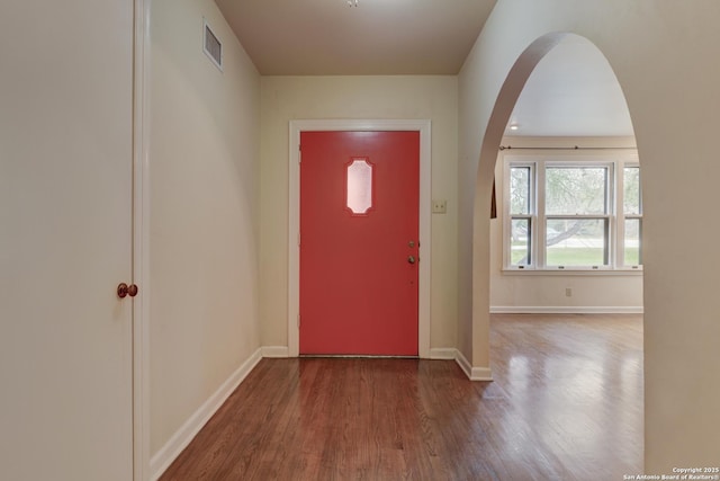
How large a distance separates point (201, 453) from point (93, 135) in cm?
152

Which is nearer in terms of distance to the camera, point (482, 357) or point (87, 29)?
point (87, 29)

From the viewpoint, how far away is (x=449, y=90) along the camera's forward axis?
3074 millimetres

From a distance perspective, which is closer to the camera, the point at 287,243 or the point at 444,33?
the point at 444,33

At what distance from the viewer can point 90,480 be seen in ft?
3.86

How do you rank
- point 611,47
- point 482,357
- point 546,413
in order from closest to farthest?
point 611,47 → point 546,413 → point 482,357

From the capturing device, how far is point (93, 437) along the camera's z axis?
1.20 m

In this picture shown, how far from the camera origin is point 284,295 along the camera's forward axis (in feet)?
10.2

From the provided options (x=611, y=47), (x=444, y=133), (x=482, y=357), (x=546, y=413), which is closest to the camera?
(x=611, y=47)

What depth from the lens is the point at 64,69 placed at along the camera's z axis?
1070mm

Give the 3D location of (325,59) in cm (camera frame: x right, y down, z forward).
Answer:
(-28, -146, 280)

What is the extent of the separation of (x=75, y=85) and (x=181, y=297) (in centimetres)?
105

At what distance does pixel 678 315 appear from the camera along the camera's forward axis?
868 millimetres

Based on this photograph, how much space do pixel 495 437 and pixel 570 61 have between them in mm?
2856

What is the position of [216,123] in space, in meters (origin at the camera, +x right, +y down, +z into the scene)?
(-0.92, -0.75, 2.21)

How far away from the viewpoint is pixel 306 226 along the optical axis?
10.2 feet

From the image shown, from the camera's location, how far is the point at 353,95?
3090 millimetres

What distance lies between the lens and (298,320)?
3109 mm

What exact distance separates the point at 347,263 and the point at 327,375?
3.11 feet

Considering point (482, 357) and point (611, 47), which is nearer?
point (611, 47)

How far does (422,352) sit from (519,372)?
2.57 feet

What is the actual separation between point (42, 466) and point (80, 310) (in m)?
0.45

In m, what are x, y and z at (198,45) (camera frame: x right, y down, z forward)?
(-0.91, -1.10, 1.96)
